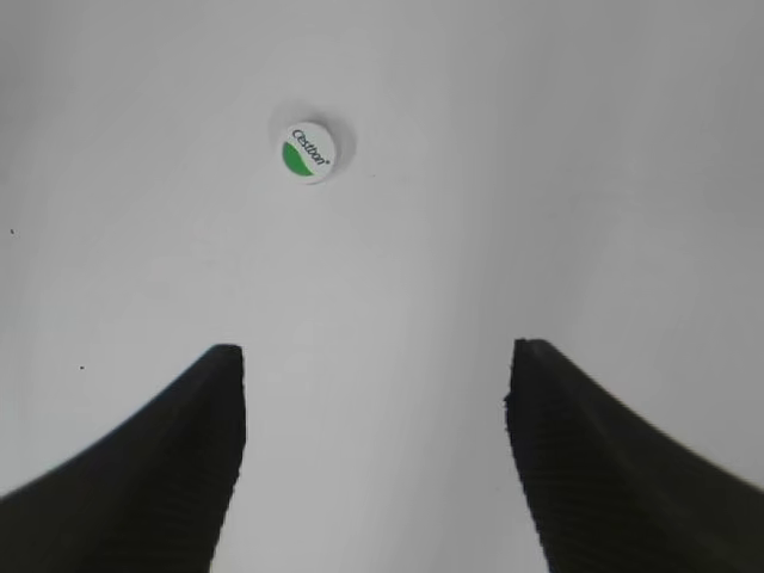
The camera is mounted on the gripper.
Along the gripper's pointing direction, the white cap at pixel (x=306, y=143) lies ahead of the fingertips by 18 centimetres.
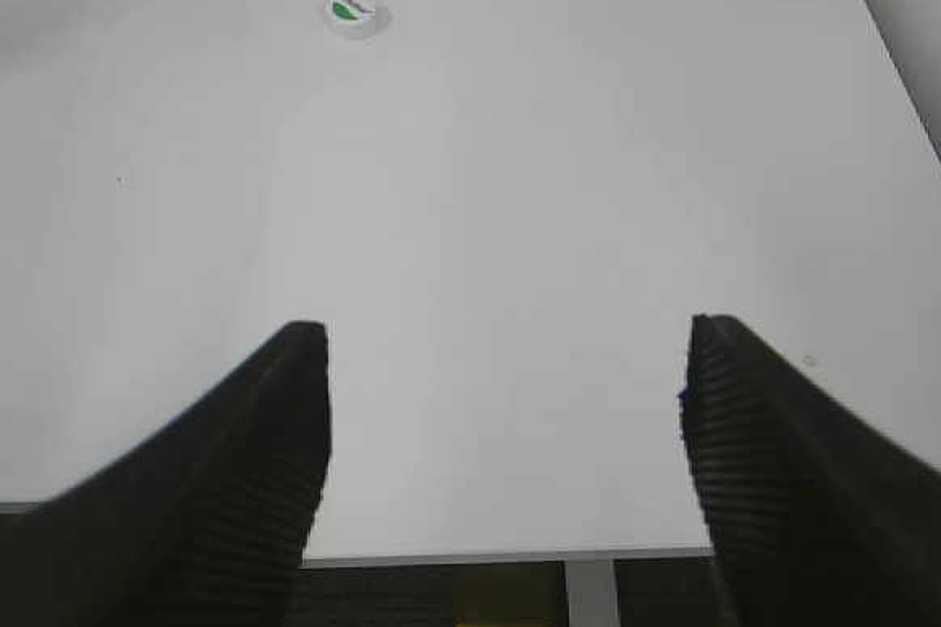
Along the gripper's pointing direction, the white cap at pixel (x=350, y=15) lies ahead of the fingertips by 40 centimetres.
